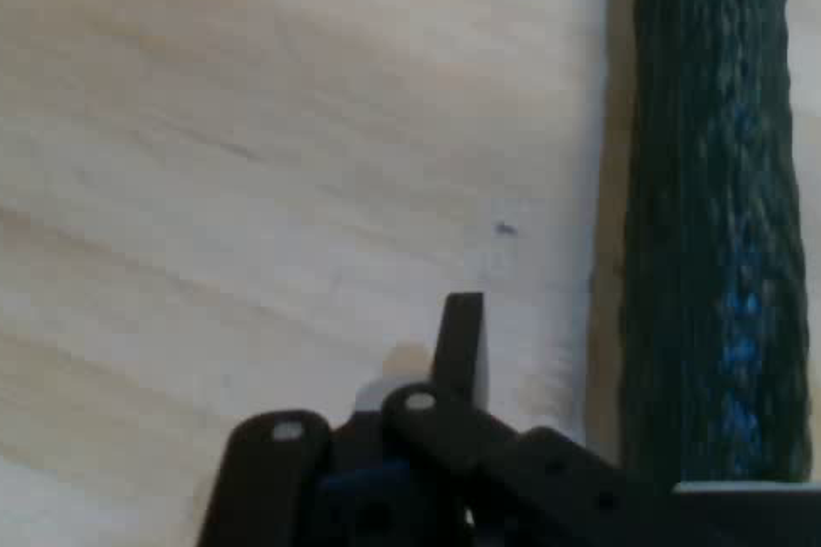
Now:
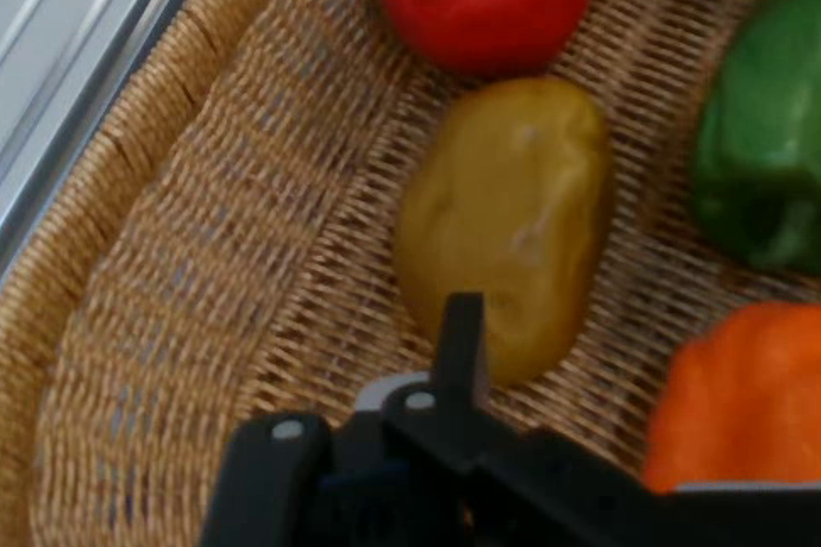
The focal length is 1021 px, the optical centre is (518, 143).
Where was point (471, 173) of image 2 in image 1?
out of view
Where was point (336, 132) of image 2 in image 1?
out of view
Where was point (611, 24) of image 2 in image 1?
out of view
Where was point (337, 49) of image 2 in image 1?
out of view
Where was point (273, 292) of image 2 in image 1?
out of view
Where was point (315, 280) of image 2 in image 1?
out of view
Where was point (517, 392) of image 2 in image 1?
out of view
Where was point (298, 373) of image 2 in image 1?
out of view
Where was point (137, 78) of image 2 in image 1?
out of view
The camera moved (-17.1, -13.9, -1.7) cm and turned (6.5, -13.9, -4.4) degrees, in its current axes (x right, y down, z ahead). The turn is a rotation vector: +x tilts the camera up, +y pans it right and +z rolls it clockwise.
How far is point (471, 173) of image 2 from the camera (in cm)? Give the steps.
Match in image 1: out of view, so can't triangulate
Depth ≈ 29.0 cm
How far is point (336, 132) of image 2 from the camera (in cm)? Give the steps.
Match in image 1: out of view, so can't triangulate
Depth ≈ 35.5 cm
